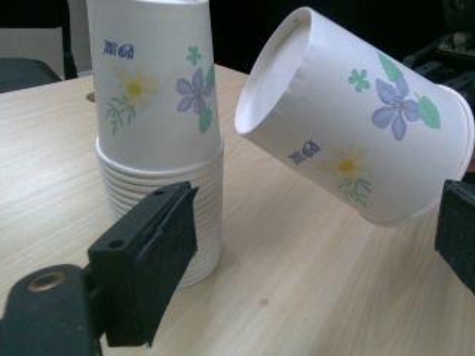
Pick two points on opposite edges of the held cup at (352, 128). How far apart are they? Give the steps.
True span ≈ 6.5 cm
Edge pixels: (320, 186), (393, 59)
Apparent span = sqrt((393 - 320)^2 + (186 - 59)^2) = 146 px
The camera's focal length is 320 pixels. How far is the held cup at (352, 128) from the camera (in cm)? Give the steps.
Distance from the camera = focal length * true span / apparent span = 320 * 6.5 / 146 = 14.2 cm
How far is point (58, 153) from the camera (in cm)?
33.3
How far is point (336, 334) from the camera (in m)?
0.216
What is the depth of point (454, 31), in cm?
20.9
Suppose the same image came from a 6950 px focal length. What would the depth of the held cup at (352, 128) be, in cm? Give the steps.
Distance from the camera = focal length * true span / apparent span = 6950 * 6.5 / 146 = 309.4 cm
